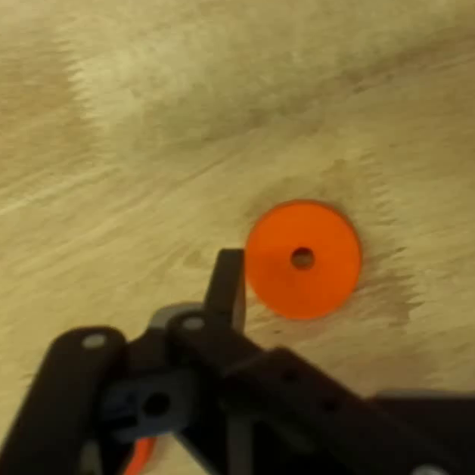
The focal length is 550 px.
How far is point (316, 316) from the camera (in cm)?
17.6
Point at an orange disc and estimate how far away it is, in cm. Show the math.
Location: (304, 264)
Edges: (303, 200), (303, 318)
Span in the image = 318 − 200 = 118 px
True span ≈ 3.8 cm
Depth = focal length × true span / span in the image = 550 × 3.8 / 118 = 17.7 cm
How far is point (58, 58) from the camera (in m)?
0.178
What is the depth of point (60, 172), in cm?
18.1
